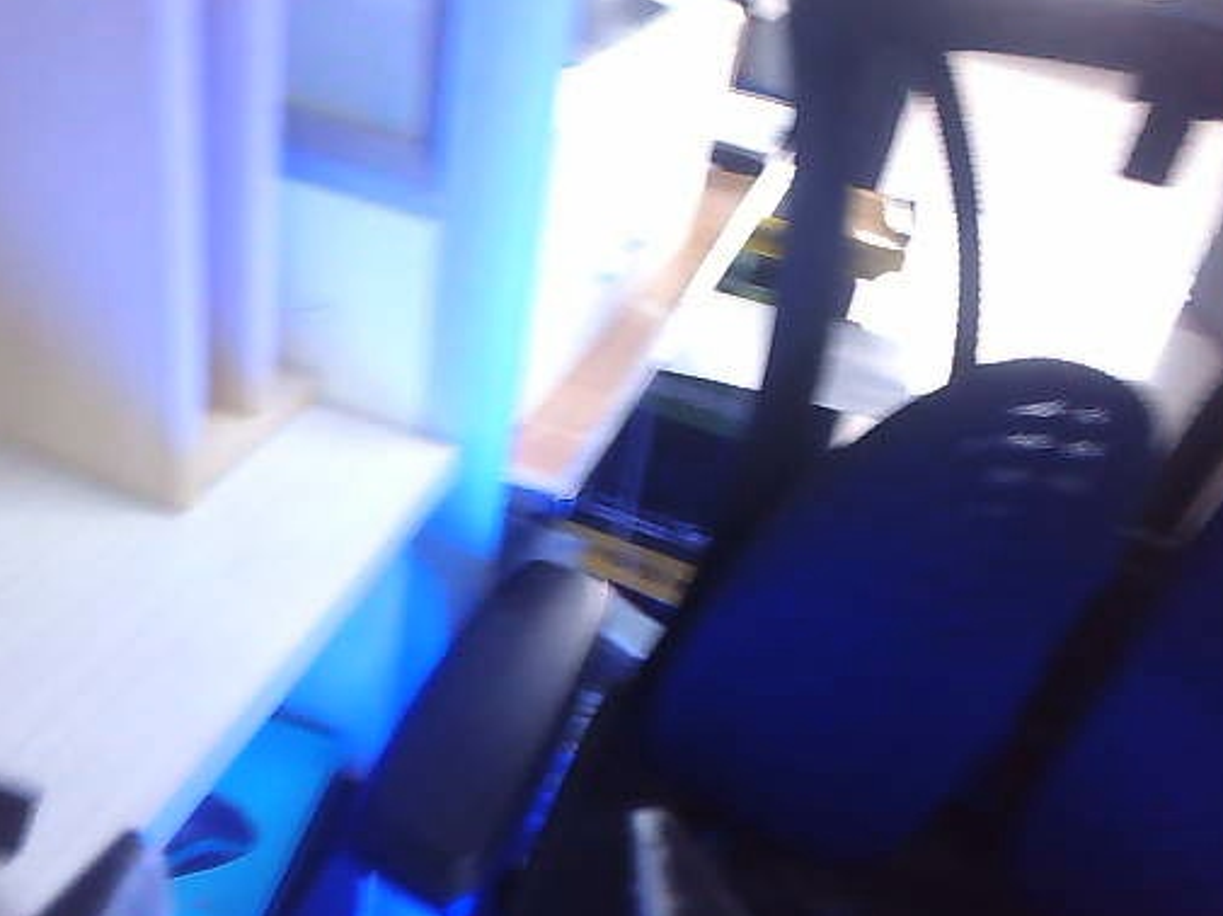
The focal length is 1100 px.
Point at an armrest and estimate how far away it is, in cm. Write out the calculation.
Position in the image: (454, 779)
Opposite edges: (419, 696), (545, 759)
Size in the image = √((545 − 419)² + (759 − 696)²) = 141 px
True size ≈ 7.3 cm
Depth = focal length × true size ÷ size in the image = 1100 × 7.3 ÷ 141 = 57.0 cm
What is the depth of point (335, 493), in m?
0.567
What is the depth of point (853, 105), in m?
0.719
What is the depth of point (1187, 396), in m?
0.733
